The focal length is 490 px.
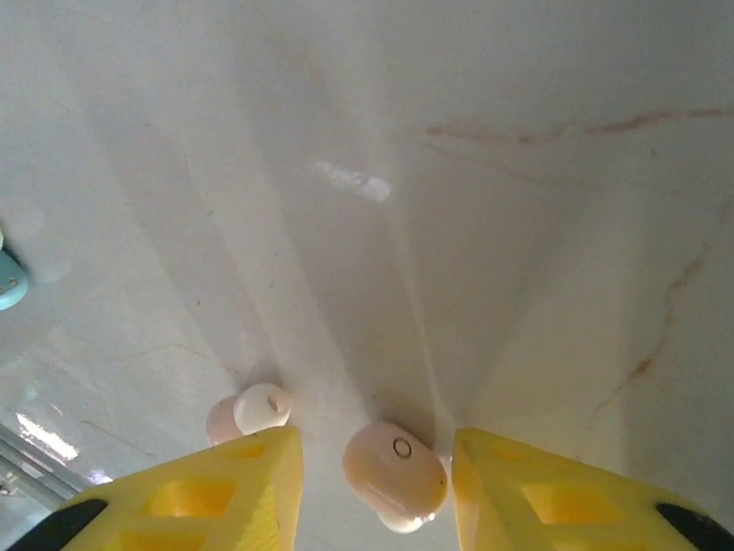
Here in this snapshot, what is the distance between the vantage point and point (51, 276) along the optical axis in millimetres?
134

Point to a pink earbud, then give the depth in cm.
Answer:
(397,476), 8.6 cm

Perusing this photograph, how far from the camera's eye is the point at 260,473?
0.071 metres

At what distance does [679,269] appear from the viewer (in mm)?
57

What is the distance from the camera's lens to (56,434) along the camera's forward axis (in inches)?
8.50

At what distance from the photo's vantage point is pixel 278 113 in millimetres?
72

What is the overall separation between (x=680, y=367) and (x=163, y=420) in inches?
5.54

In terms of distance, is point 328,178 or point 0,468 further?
point 0,468

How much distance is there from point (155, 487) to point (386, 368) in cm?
4.2

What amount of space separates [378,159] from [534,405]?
0.153ft

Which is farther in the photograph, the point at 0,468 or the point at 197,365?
the point at 0,468

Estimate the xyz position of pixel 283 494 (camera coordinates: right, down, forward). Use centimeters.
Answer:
(-1.4, 3.6, 7.9)

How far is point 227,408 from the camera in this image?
0.359ft

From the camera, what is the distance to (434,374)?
85mm

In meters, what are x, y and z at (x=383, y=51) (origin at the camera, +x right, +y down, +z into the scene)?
(0.002, -0.028, 0.060)

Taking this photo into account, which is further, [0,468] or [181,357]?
[0,468]

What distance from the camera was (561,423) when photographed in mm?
78

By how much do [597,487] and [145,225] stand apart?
95 mm
